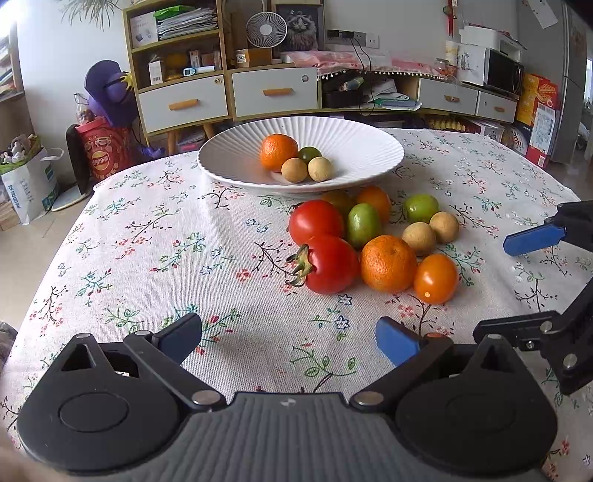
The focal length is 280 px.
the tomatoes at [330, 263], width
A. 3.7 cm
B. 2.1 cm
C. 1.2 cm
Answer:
A
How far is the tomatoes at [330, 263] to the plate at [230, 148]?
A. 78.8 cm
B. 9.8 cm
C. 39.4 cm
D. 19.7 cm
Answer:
D
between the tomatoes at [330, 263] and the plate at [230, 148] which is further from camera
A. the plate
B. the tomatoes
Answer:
A
